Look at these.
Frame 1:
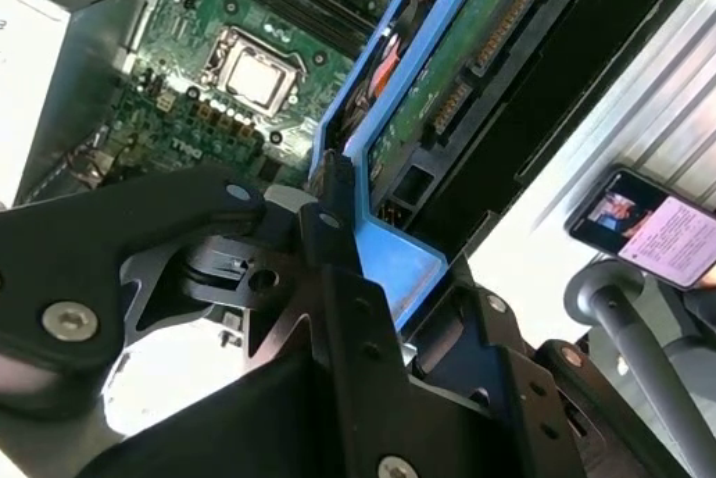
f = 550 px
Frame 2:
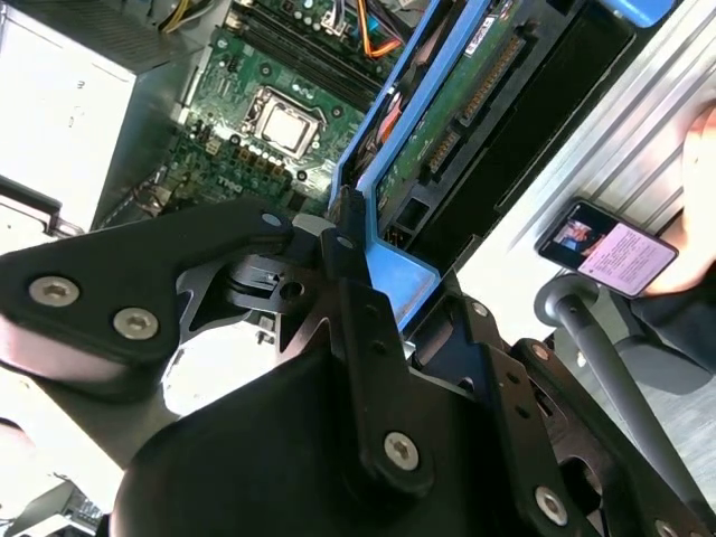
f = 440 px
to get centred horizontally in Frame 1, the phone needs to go left.
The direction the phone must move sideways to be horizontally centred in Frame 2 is left.
